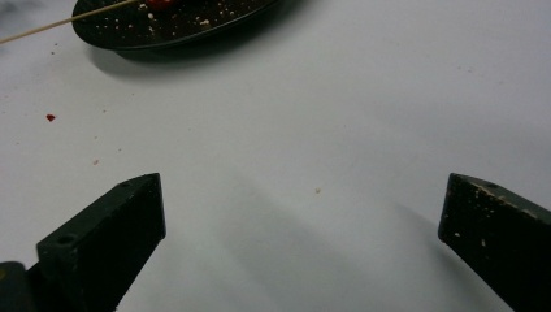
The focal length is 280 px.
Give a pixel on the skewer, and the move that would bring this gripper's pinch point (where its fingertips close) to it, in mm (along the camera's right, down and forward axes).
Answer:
(59, 22), offset (-212, -135, 151)

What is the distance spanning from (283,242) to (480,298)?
6.7cm

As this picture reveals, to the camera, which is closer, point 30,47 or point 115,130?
point 115,130

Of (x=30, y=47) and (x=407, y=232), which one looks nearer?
(x=407, y=232)

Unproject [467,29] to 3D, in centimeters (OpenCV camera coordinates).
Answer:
(11.1, -7.3, 16.1)

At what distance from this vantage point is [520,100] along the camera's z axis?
128 mm

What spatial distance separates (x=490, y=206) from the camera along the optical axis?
68 mm

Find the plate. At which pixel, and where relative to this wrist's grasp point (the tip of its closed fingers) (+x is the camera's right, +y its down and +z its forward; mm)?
[195,25], offset (-63, -98, 80)

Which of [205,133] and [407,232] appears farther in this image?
[205,133]

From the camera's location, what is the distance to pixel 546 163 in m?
0.110

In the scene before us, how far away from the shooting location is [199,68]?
19.0cm

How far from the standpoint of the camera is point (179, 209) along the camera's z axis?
13.0 cm

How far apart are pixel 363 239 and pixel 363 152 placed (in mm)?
40

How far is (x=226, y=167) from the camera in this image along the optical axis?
0.139 meters

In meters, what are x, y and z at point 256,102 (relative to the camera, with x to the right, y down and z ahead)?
(-0.010, -0.031, 0.161)

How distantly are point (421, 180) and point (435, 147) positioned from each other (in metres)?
0.018

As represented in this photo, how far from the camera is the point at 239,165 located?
0.138 m

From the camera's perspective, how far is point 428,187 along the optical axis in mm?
114

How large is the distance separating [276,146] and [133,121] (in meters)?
0.094
